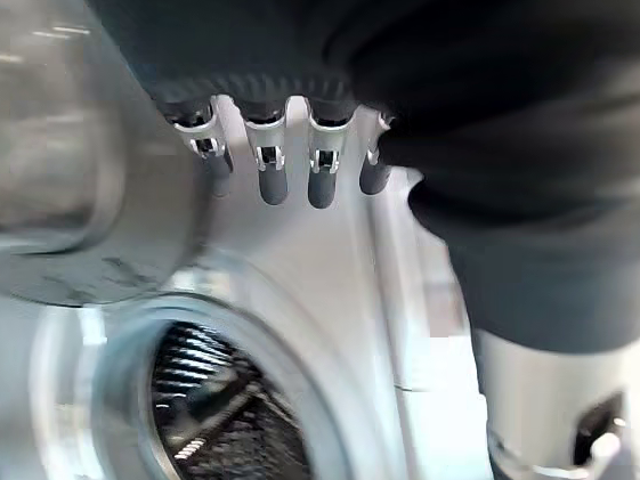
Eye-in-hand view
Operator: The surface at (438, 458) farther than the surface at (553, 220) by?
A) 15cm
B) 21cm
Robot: B
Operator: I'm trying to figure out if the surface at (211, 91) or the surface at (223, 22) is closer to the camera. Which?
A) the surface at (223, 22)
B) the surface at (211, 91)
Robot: A
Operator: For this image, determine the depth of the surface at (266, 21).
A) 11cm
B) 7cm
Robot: B
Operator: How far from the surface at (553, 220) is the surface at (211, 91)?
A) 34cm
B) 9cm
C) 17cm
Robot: B
